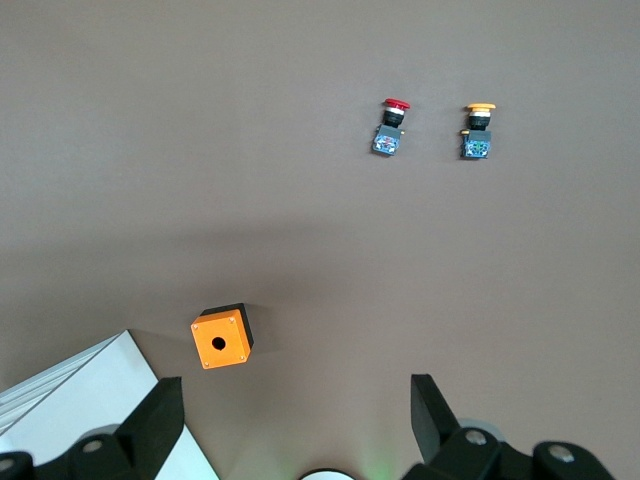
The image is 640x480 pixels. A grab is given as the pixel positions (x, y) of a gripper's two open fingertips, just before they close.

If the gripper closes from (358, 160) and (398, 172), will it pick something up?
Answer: No

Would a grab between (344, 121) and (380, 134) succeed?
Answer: No

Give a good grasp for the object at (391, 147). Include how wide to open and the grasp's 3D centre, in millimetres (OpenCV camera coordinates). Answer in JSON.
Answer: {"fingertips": [[372, 122], [407, 133]], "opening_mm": 55, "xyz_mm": [102, -170, 580]}

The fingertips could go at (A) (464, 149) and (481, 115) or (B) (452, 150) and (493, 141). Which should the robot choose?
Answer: B

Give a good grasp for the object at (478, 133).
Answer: [[464, 160], [476, 102]]

